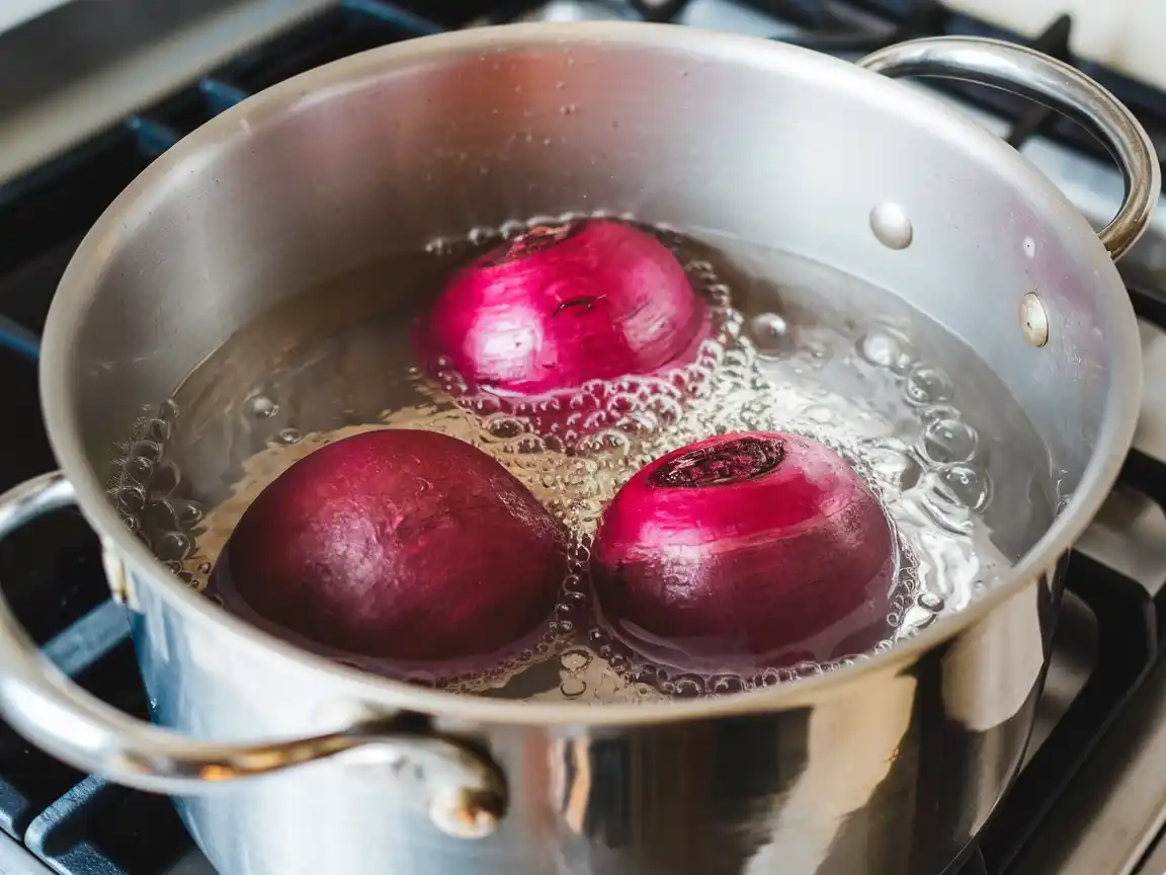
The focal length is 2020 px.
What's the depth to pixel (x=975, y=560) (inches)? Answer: 20.5 in
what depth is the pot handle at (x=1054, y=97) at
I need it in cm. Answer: 51.2 cm
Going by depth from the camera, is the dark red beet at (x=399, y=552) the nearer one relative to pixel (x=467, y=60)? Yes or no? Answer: yes
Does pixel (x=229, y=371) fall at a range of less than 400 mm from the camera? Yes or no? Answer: no
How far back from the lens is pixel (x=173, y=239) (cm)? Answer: 53.0 cm
